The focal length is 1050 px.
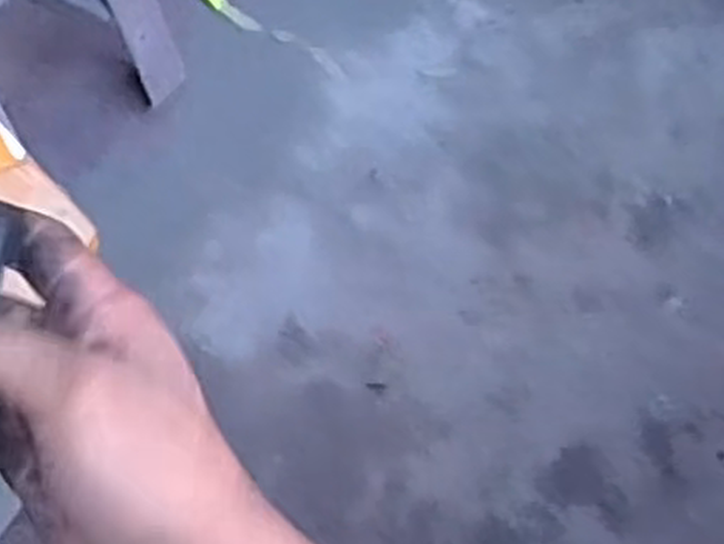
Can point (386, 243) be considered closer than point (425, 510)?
No

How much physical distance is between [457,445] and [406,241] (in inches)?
7.52

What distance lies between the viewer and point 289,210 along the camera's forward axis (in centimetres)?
94.0

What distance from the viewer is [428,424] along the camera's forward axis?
2.839 feet

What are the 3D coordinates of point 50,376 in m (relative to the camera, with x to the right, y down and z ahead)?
(-0.087, 0.029, 0.285)

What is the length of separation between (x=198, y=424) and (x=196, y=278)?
605 mm

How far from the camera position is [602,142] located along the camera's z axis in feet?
3.36

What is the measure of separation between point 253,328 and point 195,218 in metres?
0.13

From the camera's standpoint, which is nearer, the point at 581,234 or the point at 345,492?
the point at 345,492

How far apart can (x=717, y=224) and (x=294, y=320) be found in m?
0.40

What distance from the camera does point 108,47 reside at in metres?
0.98

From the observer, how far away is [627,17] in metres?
1.12

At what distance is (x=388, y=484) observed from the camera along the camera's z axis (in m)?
0.83

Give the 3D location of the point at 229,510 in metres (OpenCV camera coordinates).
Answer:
(-0.038, 0.069, 0.297)

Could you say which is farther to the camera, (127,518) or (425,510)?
(425,510)

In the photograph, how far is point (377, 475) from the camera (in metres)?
0.83

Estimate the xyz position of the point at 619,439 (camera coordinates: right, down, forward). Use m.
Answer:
(0.204, 0.136, 0.877)

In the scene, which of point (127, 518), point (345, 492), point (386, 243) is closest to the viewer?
point (127, 518)

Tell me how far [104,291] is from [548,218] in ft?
2.29

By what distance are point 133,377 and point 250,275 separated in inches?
24.40

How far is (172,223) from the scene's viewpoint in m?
0.93

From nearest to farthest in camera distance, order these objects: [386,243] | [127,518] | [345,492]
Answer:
[127,518] → [345,492] → [386,243]

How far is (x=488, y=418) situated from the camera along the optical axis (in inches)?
34.43
